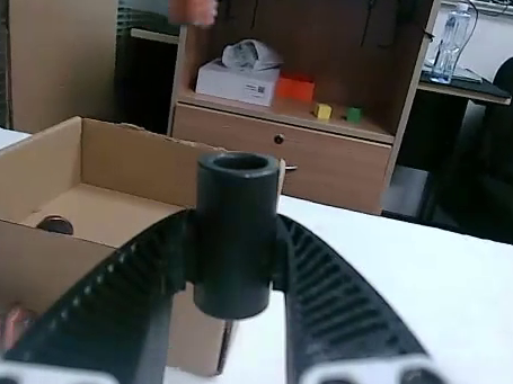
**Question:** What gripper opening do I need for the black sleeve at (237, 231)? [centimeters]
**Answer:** In reality, the black sleeve at (237, 231) is 1.9 centimeters wide.

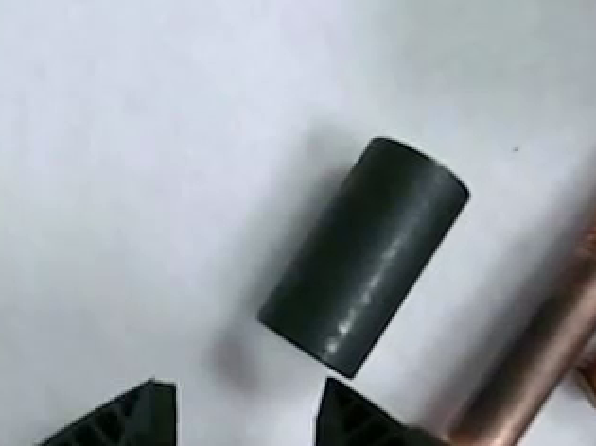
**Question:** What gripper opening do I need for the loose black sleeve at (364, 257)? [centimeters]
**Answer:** In reality, the loose black sleeve at (364, 257) is 1.8 centimeters wide.

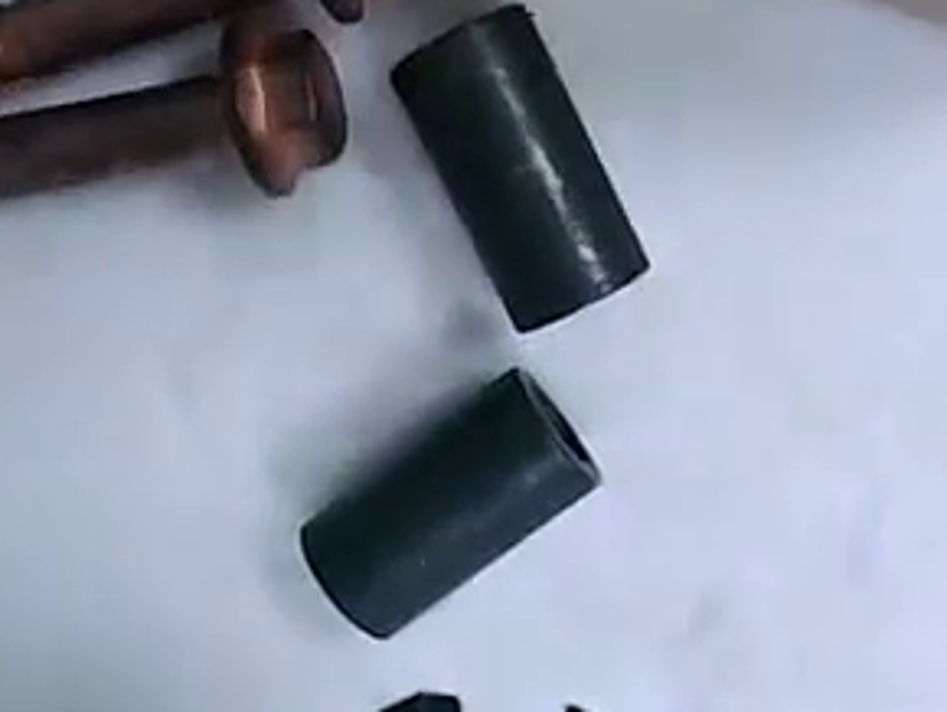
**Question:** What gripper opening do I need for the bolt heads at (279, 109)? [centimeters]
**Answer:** In reality, the bolt heads at (279, 109) is 1.3 centimeters wide.

